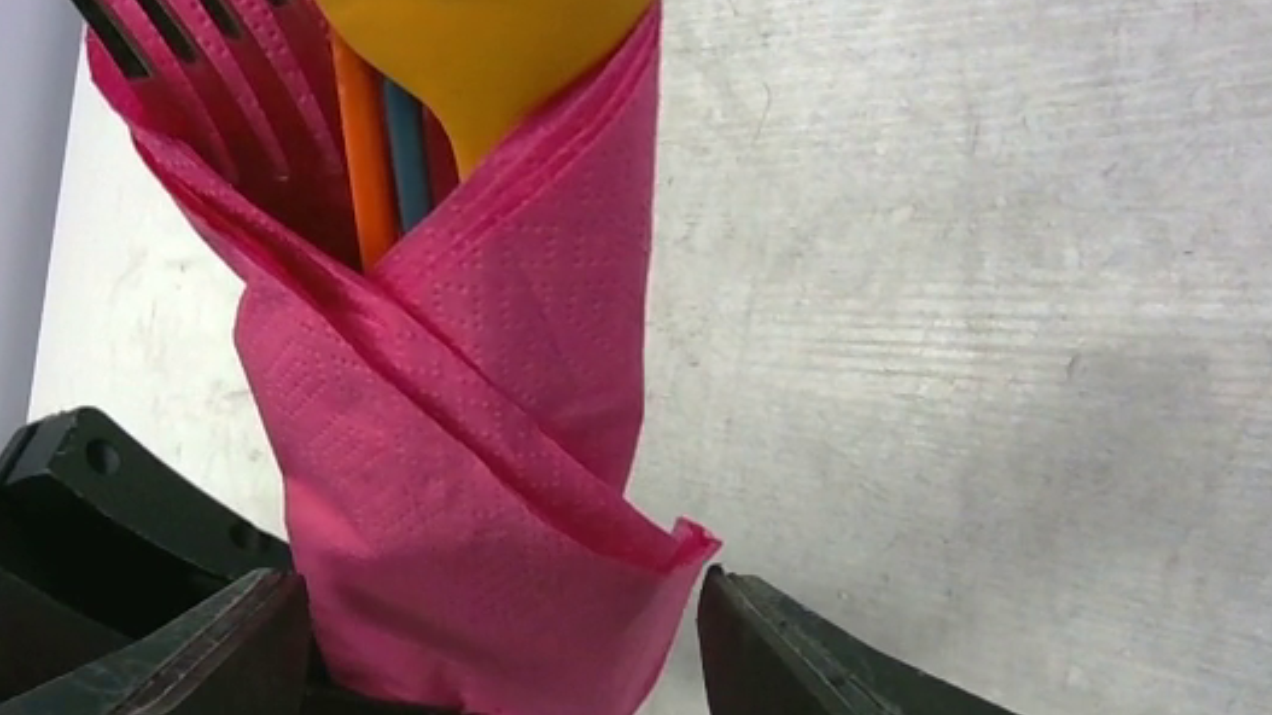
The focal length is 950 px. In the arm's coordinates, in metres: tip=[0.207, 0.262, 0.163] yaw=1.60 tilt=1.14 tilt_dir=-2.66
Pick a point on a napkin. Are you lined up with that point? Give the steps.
Napkin: pixel (447, 392)
Spot straight below the gripper: (485, 580)
Error right in the image: about 0.020 m (measured parallel to the ground, though from here the point appears left of the landing spot)
Error up in the image: about 0.024 m
Image right, in the arm's axes = (cos(yaw), sin(yaw)) = (cos(1.60), sin(1.60)) = (-0.029, 1.000)
Image up, in the arm's axes = (-sin(yaw), cos(yaw)) = (-1.000, -0.029)
Move = error right * image right + error up * image up = 0.020 * (-0.029, 1.000) + 0.024 * (-1.000, -0.029) = (-0.025, 0.019) m
Goal = tip + move = (0.207, 0.262) + (-0.025, 0.019) = (0.182, 0.281) m
Length of the move = sqrt((-0.025)^2 + 0.019^2) = 0.031 m
Lined up (within 0.02 m)? 0.031 >= 0.02, so no
